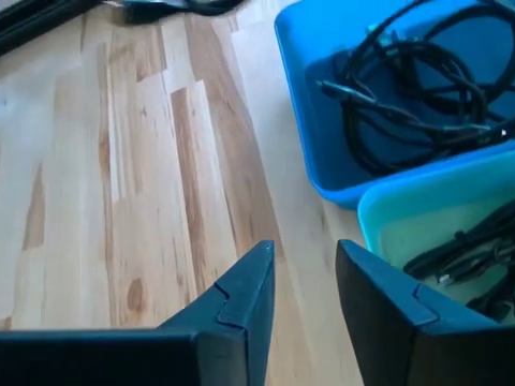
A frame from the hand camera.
To aim the arm at the blue bin at (x=321, y=26), jog it 33 mm right and 91 mm up.
The lateral correction needed for the teal bin at (x=424, y=207) is to the right.
The axial distance from the jaws to the blue bin at (x=321, y=26) is 291 mm.
